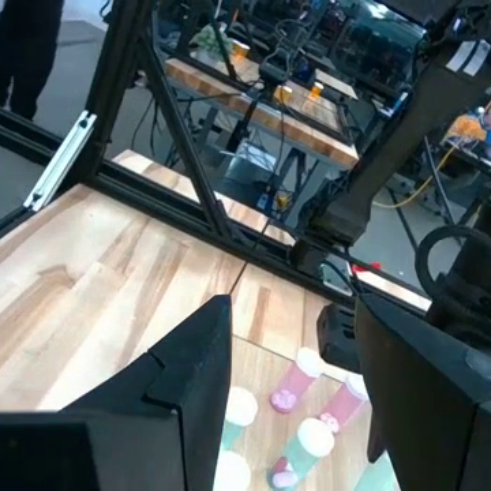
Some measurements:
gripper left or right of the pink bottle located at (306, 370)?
left

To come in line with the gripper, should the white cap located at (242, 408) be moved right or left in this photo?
right

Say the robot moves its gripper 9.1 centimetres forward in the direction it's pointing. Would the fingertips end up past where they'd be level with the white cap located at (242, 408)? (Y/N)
N

